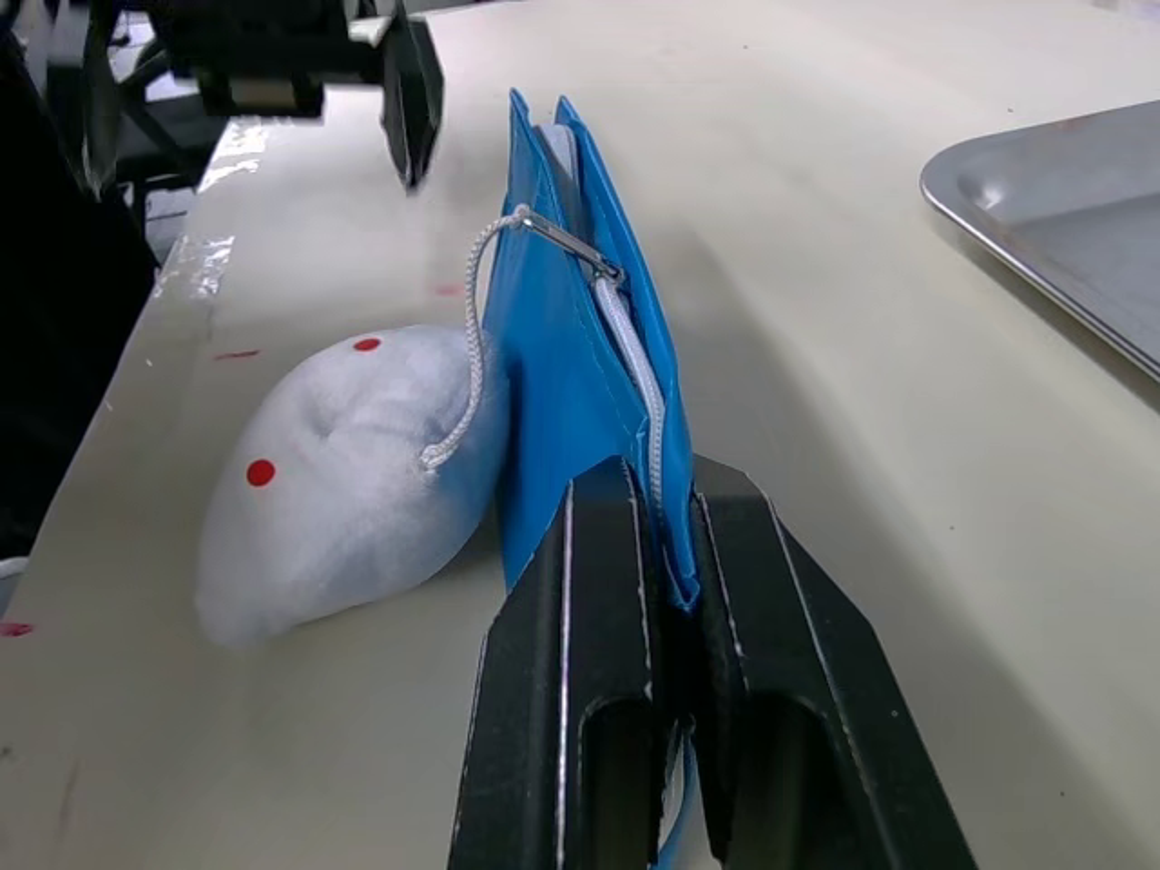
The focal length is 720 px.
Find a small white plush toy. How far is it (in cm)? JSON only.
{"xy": [359, 475], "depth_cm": 15.0}
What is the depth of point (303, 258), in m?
0.30
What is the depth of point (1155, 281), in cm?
22.7
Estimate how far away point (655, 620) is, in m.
0.06
